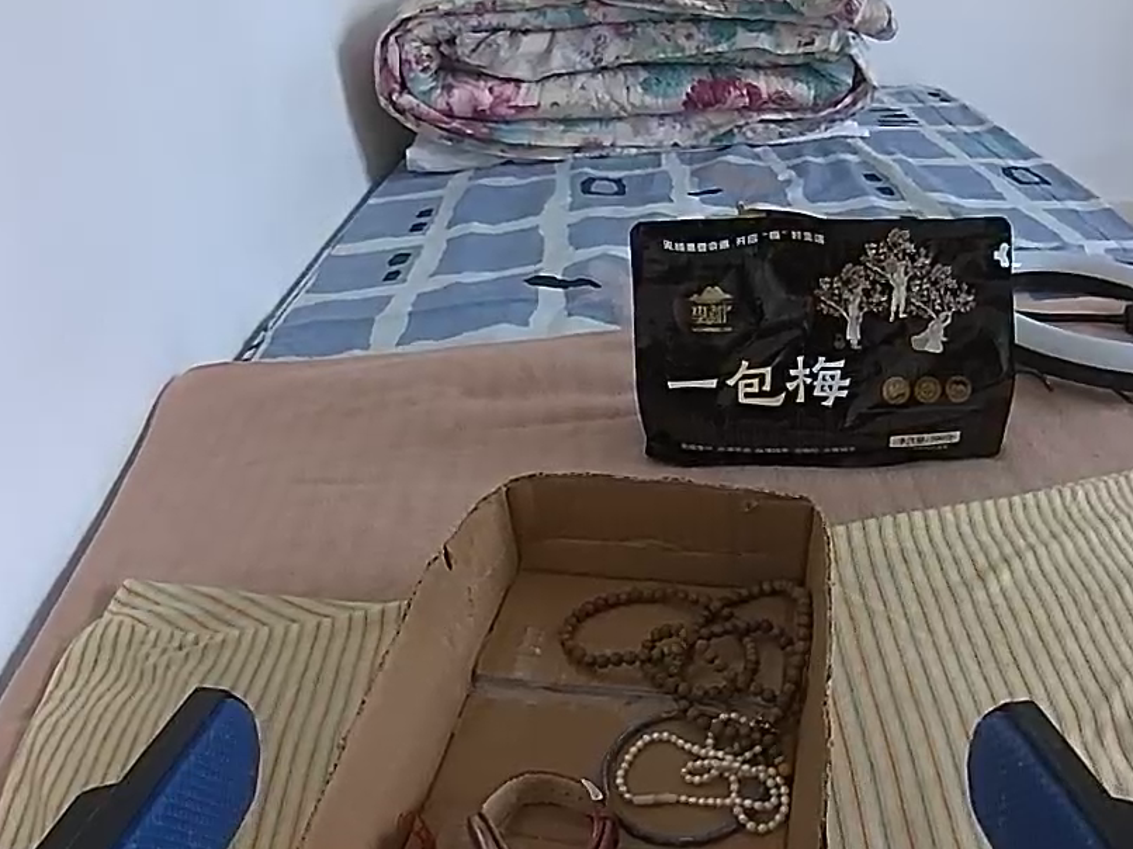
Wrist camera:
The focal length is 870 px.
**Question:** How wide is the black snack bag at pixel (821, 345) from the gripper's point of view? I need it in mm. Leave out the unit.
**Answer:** 151

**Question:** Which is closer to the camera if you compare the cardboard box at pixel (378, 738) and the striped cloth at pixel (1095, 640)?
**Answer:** cardboard box

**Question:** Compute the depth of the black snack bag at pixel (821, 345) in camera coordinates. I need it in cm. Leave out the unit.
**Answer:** 51.0

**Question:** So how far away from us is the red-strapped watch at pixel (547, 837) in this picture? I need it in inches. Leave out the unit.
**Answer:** 13.0

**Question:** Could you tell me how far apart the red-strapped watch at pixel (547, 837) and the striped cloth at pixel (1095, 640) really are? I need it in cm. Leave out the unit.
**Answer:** 28.4

